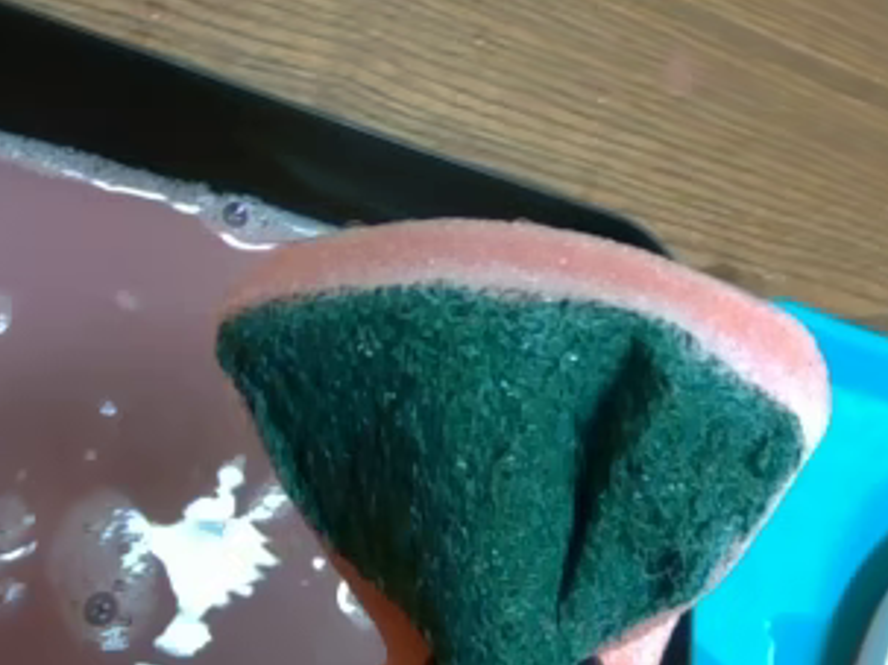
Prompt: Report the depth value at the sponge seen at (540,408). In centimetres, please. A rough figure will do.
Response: About 8 centimetres from the camera.

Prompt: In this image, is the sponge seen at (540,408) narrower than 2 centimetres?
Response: No.

